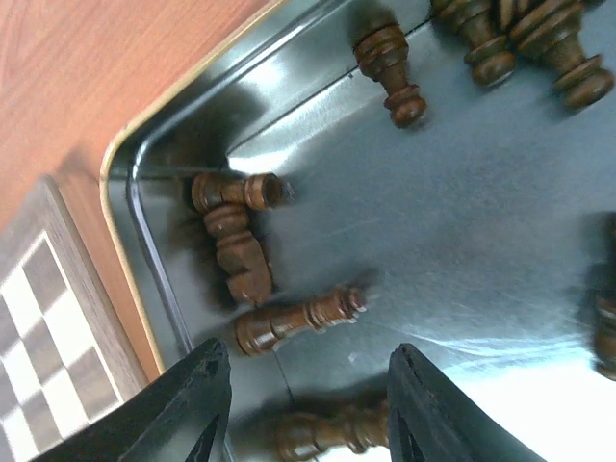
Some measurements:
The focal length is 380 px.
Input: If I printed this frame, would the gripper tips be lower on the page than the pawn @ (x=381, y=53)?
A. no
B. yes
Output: B
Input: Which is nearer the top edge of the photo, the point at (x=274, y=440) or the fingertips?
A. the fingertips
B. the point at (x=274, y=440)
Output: A
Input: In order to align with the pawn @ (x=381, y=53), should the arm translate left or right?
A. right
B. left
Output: A
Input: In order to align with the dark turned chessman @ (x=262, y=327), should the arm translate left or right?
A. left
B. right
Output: A
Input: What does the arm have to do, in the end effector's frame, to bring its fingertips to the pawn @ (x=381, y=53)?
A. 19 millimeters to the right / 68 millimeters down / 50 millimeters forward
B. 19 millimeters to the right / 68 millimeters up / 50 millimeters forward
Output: B
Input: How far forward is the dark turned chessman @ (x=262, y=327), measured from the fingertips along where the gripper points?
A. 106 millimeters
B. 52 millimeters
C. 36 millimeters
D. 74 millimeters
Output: C
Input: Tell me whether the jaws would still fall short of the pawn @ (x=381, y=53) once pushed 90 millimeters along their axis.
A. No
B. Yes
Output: A
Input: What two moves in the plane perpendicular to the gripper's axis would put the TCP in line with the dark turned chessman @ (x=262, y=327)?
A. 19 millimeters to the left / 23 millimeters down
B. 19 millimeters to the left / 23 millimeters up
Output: A
